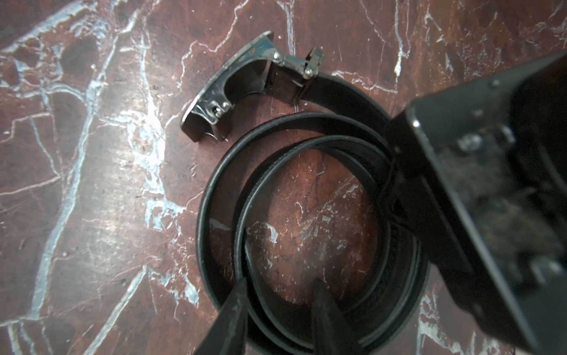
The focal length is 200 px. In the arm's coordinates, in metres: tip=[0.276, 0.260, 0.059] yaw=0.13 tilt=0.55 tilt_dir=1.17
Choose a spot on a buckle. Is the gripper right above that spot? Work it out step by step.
Buckle: at (262, 70)
Spot straight below the gripper: (259, 250)
Gap right in the image ≈ -0.005 m
Gap up in the image ≈ 0.108 m
Image right, in the arm's axes = (cos(yaw), sin(yaw)) = (cos(0.13), sin(0.13)) = (0.992, 0.130)
Image up, in the arm's axes = (-sin(yaw), cos(yaw)) = (-0.130, 0.992)
Move = gap right × image right + gap up × image up = -0.005 × (0.992, 0.130) + 0.108 × (-0.130, 0.992) = (-0.019, 0.106) m
Target = tip + move = (0.276, 0.260) + (-0.019, 0.106) = (0.257, 0.366) m
Distance to move = √((-0.019)² + 0.106²) = 0.108 m
Lined up (within 0.02 m)? 0.108 ≥ 0.02, so no
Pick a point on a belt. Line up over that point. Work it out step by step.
Belt: at (379, 309)
Spot straight below the gripper: (259, 250)
Gap right in the image ≈ 0.074 m
Gap up in the image ≈ -0.032 m
Image right, in the arm's axes = (cos(yaw), sin(yaw)) = (cos(0.13), sin(0.13)) = (0.992, 0.130)
Image up, in the arm's axes = (-sin(yaw), cos(yaw)) = (-0.130, 0.992)
Move = gap right × image right + gap up × image up = 0.074 × (0.992, 0.130) + (-0.032) × (-0.130, 0.992) = (0.078, -0.022) m
Target = tip + move = (0.276, 0.260) + (0.078, -0.022) = (0.354, 0.238) m
Distance to move = √(0.078² + (-0.022)²) = 0.081 m
Lined up before the move (within 0.02 m)? 0.081 ≥ 0.02, so no
